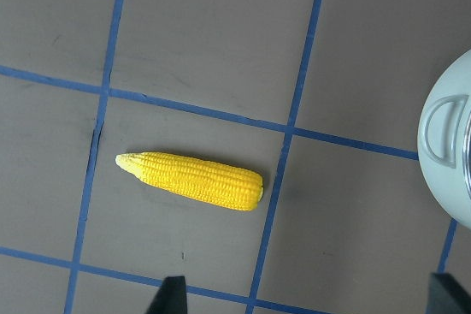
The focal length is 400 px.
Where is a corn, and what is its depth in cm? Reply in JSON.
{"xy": [222, 185], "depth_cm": 47.1}
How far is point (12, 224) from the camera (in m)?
0.520
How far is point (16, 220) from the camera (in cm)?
51.9
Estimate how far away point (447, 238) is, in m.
0.527
